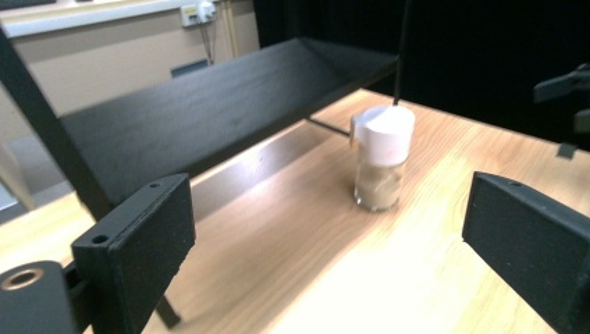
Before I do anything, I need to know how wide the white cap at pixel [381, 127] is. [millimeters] My estimate is 77mm.
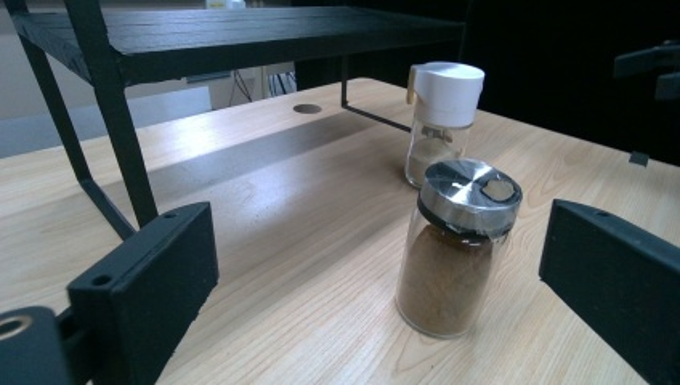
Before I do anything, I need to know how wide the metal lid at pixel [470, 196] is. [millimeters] My estimate is 59mm.
